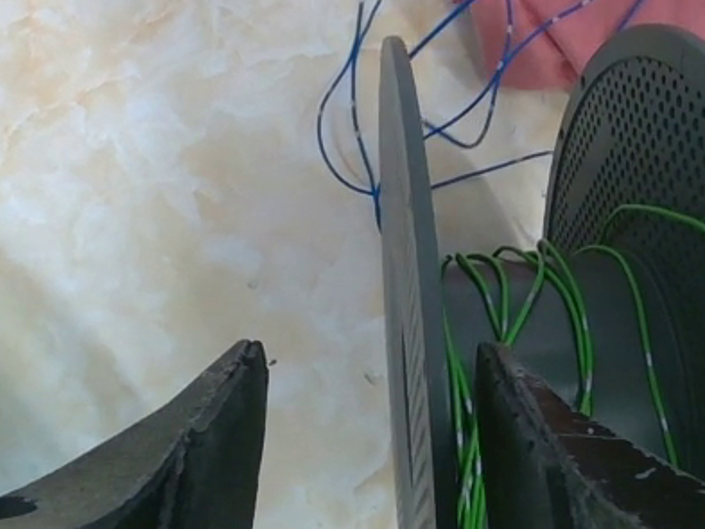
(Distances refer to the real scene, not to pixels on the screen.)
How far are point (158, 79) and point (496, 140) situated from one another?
0.482 ft

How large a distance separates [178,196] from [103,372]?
79 millimetres

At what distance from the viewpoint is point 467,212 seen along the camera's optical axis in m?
0.325

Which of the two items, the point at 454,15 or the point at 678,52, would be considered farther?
the point at 454,15

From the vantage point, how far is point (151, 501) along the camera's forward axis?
7.6cm

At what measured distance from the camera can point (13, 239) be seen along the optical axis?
327mm

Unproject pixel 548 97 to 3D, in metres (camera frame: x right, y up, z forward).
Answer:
(0.084, 0.072, 0.330)

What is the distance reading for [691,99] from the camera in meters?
0.157

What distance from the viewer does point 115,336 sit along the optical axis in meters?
0.321

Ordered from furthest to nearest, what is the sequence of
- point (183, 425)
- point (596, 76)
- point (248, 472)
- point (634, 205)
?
point (596, 76) → point (634, 205) → point (248, 472) → point (183, 425)

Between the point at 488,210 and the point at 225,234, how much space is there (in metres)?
0.111

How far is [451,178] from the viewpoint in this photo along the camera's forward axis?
0.326 m

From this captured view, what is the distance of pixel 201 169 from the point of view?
329 millimetres

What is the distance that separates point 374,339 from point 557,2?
0.149 metres

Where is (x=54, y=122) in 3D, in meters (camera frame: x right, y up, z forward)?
(-0.127, 0.061, 0.333)

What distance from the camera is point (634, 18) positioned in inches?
11.19

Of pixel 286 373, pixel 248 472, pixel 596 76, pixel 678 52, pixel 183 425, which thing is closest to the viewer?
pixel 183 425

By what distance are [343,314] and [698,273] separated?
18.1cm

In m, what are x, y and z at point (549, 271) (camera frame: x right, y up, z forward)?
(0.049, -0.002, 0.191)

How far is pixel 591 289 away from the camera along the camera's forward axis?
0.611 ft

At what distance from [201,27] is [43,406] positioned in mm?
173

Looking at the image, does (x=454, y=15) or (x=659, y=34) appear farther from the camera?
(x=454, y=15)

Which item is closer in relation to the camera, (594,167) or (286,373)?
(594,167)
